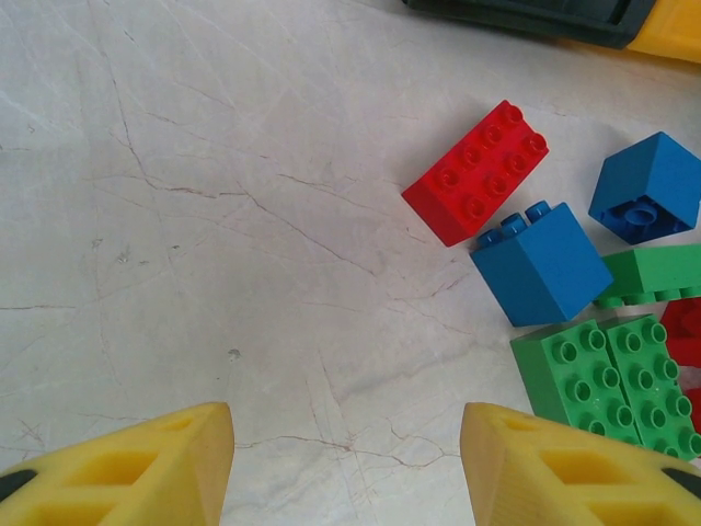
1. A graduated filter darkens the photo progressively toward its top edge. Which of the blue lego located at (543, 271) or the red lego located at (461, 192) gets darkened more?
The red lego
2. Is it true that the blue lego located at (543, 271) is anywhere but the left half of the image?
Yes
3. Which thirds line would the red lego located at (461, 192) have to cross the centre of the frame to reach: right or left?
Left
